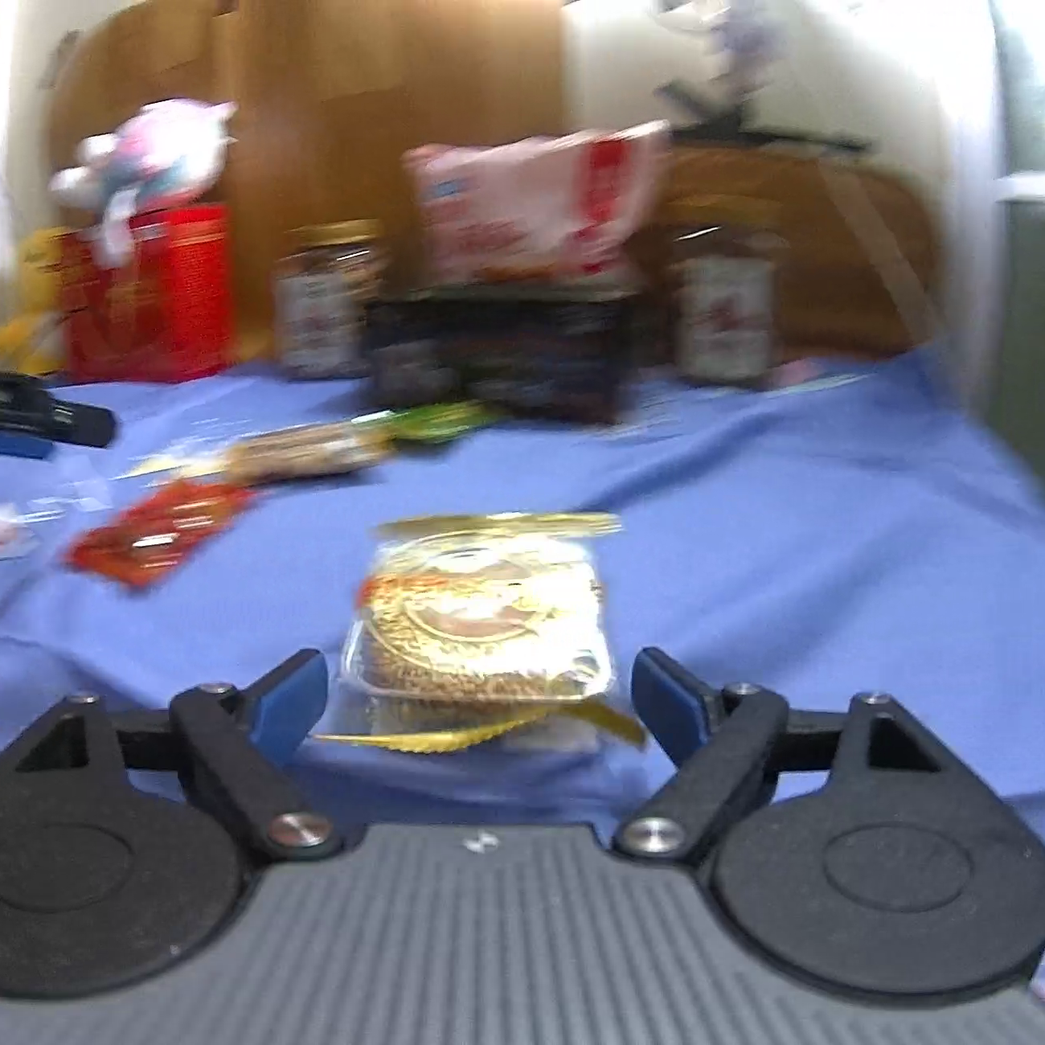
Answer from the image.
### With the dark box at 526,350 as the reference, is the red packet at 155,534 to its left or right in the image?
left

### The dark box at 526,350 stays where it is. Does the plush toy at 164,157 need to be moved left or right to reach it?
right

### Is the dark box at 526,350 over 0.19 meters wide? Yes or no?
No

